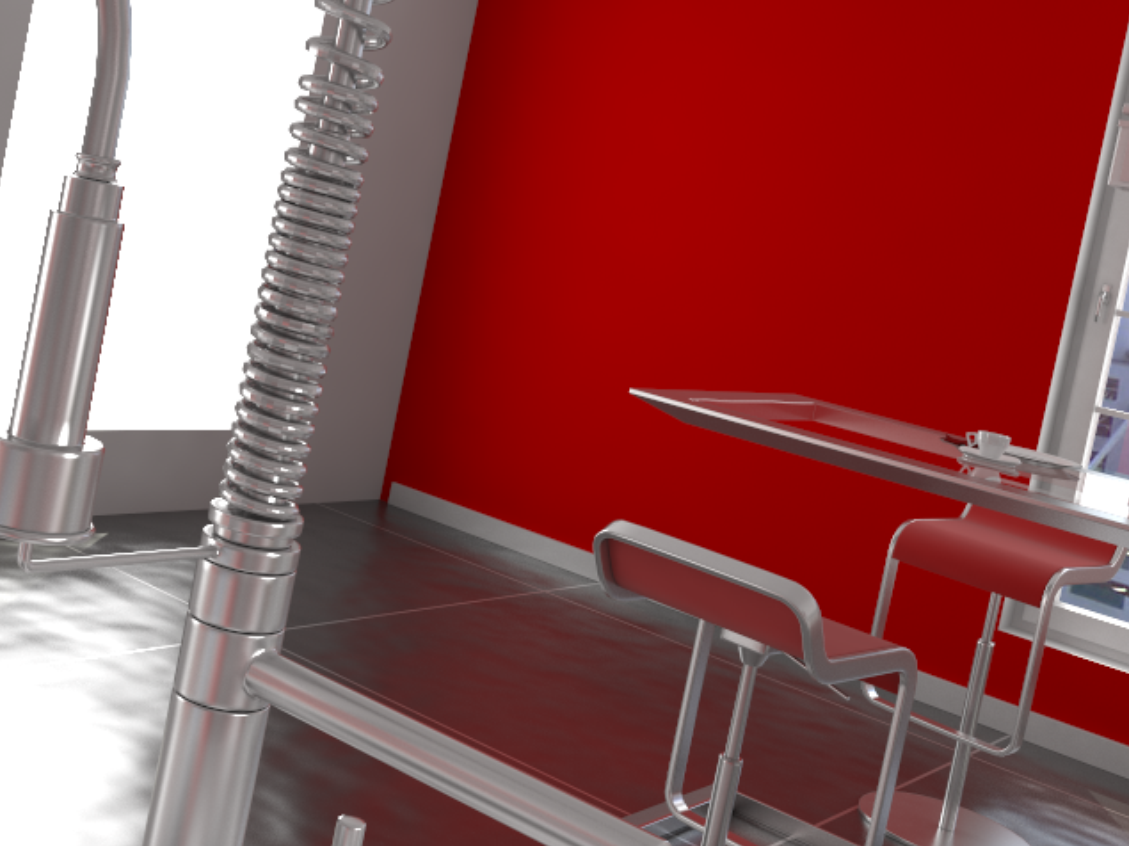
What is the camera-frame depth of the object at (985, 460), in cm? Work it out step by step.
Opposite edges: (959, 452), (1022, 465)
True span across the line of sight ≈ 13.0 cm
Span in the image = √((1022 - 959)² + (465 - 452)²) = 64 px
Focal length ≈ 1580 px
Distance = focal length · true span / span in the image = 1580 · 13.0 / 64 = 320.9 cm
